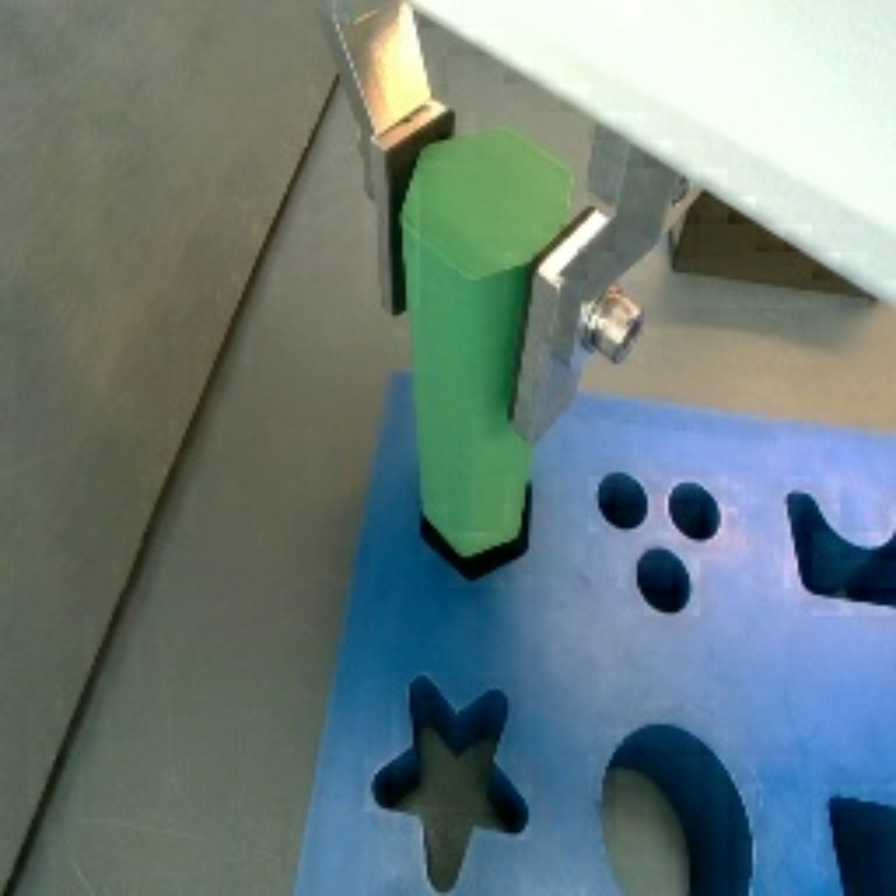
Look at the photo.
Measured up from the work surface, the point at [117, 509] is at 1.9 centimeters.
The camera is 22.9 centimeters above the work surface.
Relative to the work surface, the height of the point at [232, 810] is 0.0 centimeters.
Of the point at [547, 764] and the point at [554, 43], the point at [547, 764] is lower.
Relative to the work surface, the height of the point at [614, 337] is 14.1 centimeters.
